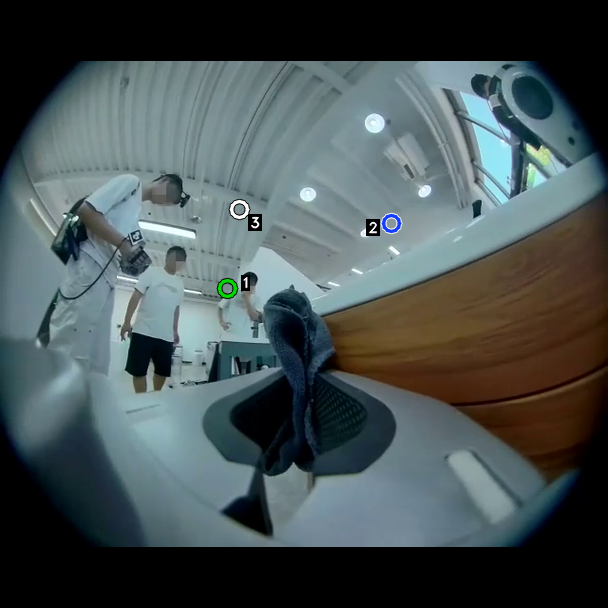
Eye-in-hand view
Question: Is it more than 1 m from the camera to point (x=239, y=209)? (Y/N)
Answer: Y

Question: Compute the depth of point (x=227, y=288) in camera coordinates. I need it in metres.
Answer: 4.87 m

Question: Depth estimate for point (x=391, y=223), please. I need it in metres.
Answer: 5.77 m

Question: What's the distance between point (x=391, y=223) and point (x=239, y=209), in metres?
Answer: 6.71 m

